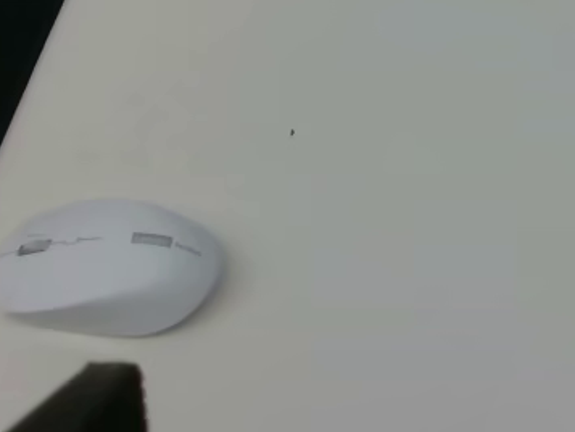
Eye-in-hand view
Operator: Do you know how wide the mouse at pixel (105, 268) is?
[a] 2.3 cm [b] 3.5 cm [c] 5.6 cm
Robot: [c]
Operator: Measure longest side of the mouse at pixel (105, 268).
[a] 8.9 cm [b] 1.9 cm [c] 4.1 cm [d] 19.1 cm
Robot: [a]
